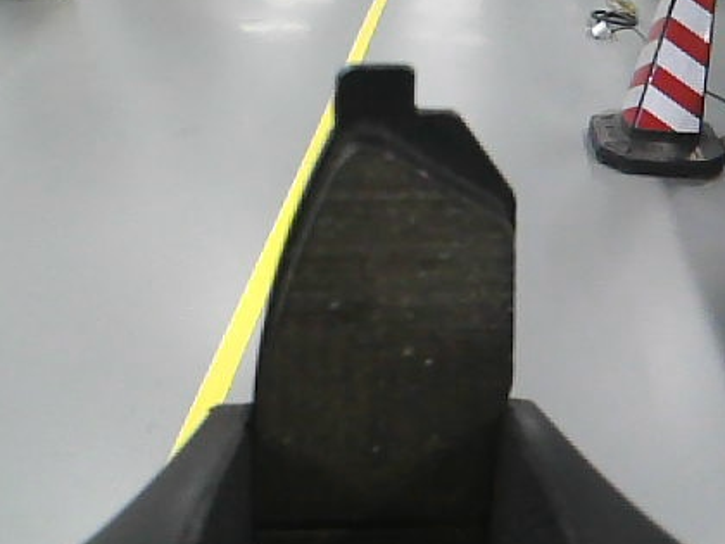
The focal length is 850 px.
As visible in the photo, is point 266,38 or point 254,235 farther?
point 266,38

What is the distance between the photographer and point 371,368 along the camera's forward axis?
12.4cm

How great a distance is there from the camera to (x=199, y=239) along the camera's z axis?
6.828ft

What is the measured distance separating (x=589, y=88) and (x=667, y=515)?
192.1 centimetres

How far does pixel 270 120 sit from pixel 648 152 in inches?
45.08

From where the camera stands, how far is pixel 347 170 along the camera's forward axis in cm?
12.0

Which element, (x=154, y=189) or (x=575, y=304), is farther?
(x=154, y=189)

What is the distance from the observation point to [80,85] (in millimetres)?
2903

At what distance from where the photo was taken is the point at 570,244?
2.127 metres

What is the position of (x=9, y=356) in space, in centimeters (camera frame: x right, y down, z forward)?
(-69.4, 16.6, 170.2)

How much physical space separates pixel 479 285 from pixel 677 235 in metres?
2.200

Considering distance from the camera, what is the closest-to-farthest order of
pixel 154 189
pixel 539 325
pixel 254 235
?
1. pixel 539 325
2. pixel 254 235
3. pixel 154 189

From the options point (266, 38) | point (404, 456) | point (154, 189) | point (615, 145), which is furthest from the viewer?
point (266, 38)

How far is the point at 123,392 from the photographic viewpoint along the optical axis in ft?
5.324

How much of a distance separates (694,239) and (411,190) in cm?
220.6

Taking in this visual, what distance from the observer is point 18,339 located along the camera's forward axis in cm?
174.9

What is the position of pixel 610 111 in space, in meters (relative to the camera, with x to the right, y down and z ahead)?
(0.781, -0.507, 2.676)

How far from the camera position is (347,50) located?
324.3 cm

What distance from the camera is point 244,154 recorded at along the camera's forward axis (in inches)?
97.65

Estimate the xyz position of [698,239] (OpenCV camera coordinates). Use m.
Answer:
(0.851, -0.084, 2.161)

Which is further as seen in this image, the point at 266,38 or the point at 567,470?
the point at 266,38

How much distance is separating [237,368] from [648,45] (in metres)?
1.565

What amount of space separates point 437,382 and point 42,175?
2.413 meters
